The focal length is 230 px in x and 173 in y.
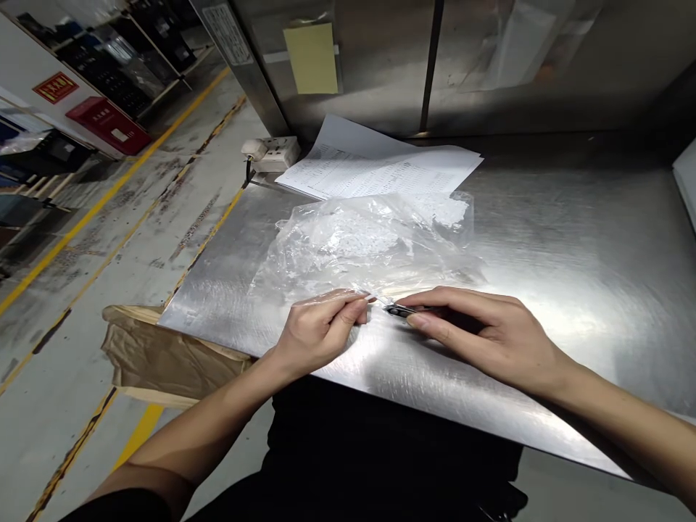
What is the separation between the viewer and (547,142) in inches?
14.74

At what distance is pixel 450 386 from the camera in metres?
0.251

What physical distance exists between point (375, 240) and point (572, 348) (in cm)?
25.9

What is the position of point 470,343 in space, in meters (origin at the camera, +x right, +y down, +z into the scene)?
(0.095, 0.086, 0.191)

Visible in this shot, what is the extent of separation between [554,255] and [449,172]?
21.5 cm

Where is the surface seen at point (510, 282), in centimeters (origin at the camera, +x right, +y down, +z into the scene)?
(19.3, 3.3, 29.3)

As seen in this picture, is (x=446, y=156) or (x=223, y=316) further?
(x=446, y=156)

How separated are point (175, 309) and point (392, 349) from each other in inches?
13.49

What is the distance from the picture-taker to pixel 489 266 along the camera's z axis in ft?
0.991

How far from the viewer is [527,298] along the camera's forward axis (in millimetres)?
283

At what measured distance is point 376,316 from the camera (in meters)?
0.295

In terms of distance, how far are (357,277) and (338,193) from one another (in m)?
0.212

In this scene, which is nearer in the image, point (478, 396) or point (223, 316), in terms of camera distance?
point (478, 396)

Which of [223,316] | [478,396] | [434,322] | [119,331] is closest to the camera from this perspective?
[434,322]

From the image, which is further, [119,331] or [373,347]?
[119,331]

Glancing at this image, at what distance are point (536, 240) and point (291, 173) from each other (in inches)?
16.47

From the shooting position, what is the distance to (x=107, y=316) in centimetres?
51.9

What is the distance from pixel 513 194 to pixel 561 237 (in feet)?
0.325

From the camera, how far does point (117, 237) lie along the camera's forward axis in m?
1.686

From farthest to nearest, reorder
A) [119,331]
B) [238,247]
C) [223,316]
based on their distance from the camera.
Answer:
[119,331], [238,247], [223,316]

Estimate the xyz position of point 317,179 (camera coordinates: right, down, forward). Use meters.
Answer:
(-0.059, -0.204, 0.418)

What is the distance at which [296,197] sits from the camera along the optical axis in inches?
16.74

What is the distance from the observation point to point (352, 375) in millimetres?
266
